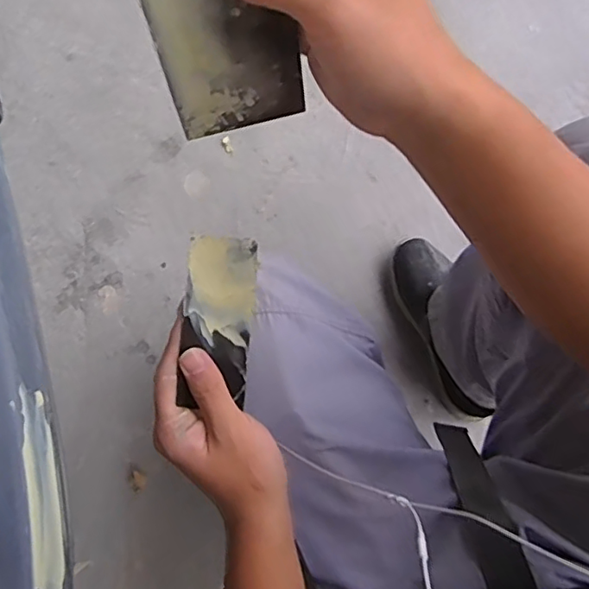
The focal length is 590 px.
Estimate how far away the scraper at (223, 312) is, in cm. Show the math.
Opposite edges: (205, 235), (194, 409)
Actual size ~ 11.7 cm
Size in the image = sqrt((205 - 194)**2 + (409 - 235)**2) = 174 px
Depth = focal length * actual size / size in the image = 590 * 11.7 / 174 = 39.7 cm
